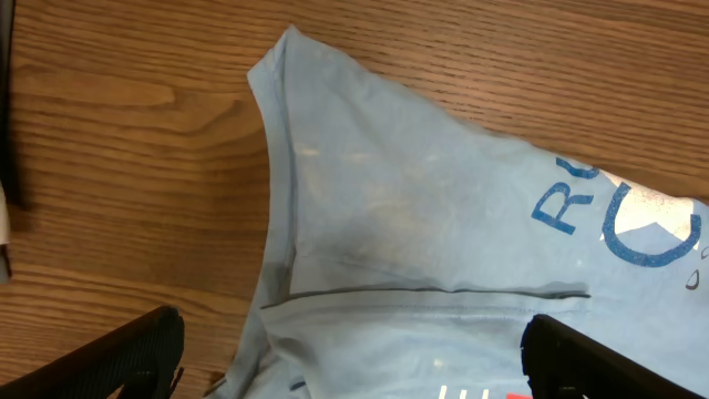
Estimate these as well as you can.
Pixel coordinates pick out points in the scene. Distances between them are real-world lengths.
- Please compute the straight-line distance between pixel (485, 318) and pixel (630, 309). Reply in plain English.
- It's about 95 mm.
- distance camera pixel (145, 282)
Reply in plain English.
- The depth is 228 mm.
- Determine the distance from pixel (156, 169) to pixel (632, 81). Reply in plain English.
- The distance is about 289 mm.
